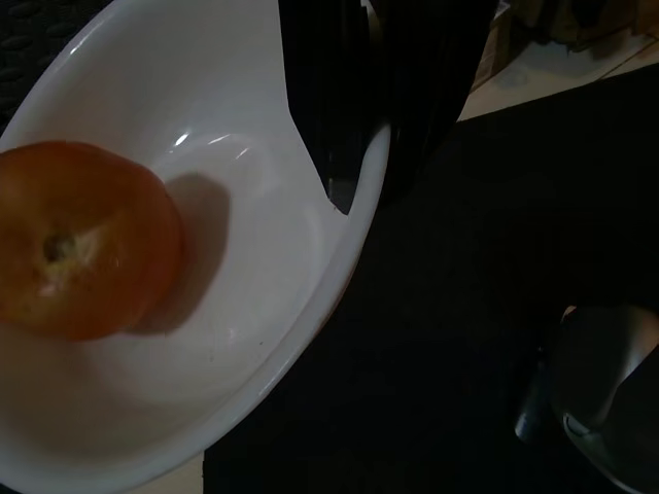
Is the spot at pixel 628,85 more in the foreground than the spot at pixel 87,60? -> No
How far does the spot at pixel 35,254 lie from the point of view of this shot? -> About 13.5 centimetres
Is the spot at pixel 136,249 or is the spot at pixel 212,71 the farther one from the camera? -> The spot at pixel 212,71
